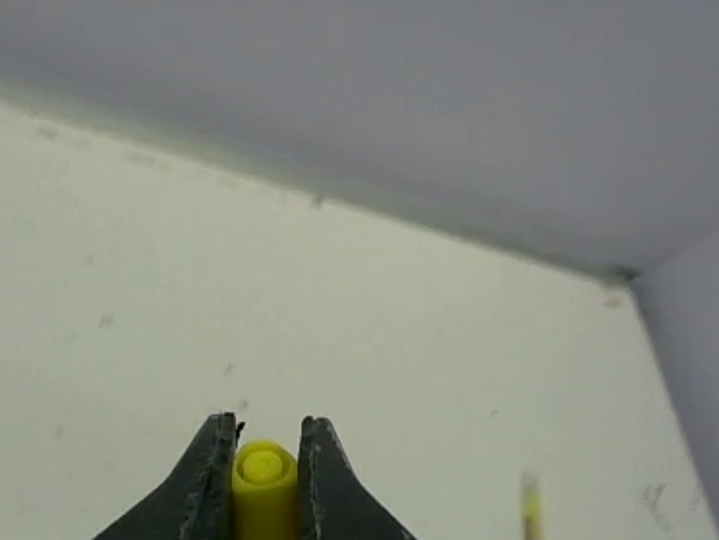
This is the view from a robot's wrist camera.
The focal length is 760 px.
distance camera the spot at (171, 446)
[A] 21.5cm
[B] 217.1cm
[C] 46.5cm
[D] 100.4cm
C
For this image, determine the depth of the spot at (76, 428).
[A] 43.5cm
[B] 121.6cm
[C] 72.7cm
A
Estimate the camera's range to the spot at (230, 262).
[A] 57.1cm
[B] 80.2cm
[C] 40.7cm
A
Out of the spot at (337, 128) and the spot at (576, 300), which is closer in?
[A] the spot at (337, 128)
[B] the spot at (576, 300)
A
